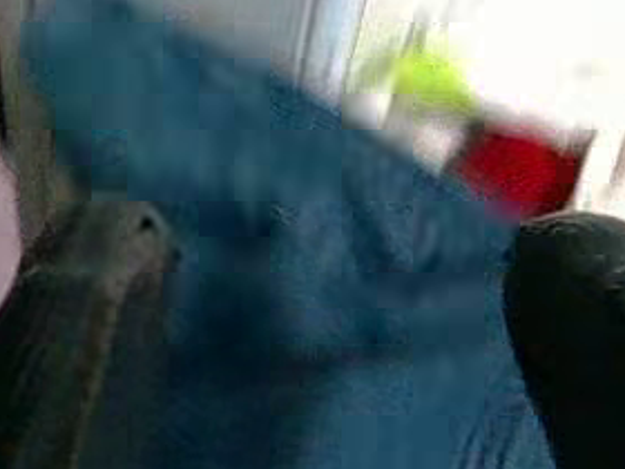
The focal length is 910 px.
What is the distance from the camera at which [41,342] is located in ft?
0.23

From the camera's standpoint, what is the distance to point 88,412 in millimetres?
65

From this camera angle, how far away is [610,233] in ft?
0.30

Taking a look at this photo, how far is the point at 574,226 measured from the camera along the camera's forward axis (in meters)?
0.09

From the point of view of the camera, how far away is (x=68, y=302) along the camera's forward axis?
7.3cm

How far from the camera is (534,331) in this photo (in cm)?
9.6

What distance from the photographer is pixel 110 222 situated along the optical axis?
8.7 centimetres

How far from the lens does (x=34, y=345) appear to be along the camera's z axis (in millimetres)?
68

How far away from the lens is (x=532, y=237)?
9.6cm
